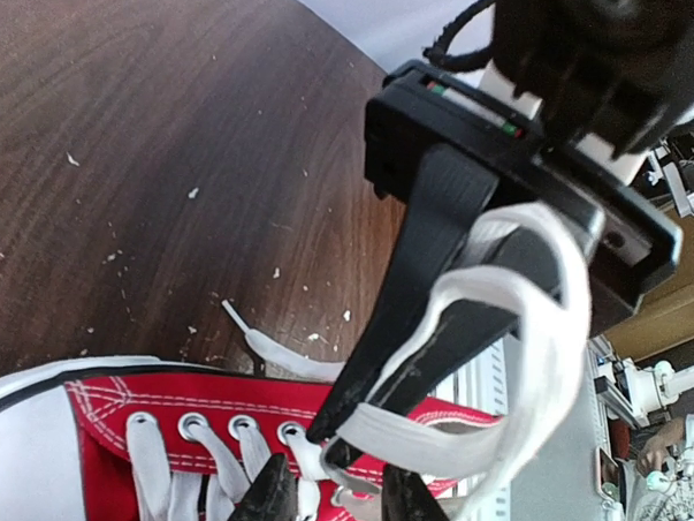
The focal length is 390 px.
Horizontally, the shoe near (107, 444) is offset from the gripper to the left.
